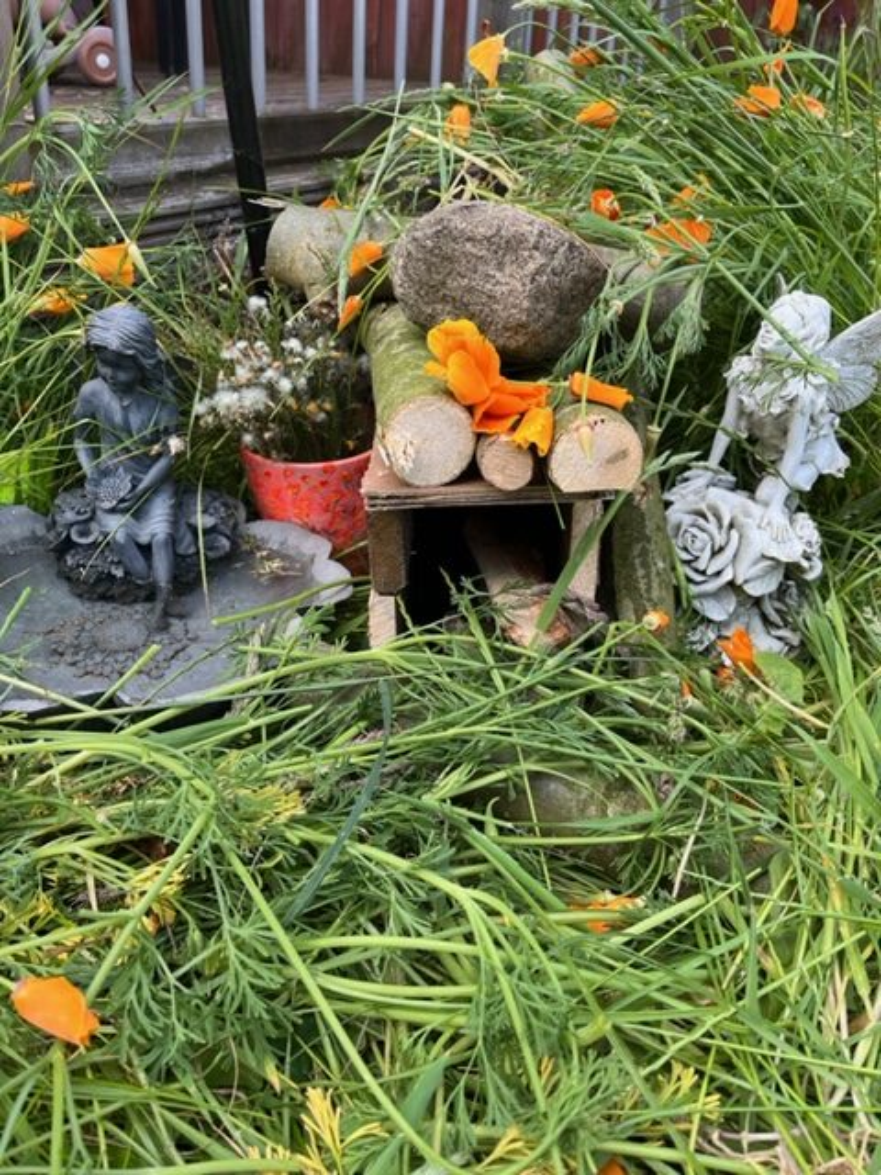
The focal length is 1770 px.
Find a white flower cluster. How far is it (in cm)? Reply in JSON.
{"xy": [283, 380], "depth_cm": 107.8}
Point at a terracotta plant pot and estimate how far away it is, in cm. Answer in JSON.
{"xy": [312, 494], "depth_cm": 109.4}
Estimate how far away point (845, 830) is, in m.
0.908
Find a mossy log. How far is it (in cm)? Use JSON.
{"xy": [643, 555], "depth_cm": 101.5}
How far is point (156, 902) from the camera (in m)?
0.827
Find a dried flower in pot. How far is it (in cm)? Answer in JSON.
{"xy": [298, 417], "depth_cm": 111.5}
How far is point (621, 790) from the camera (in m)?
0.912
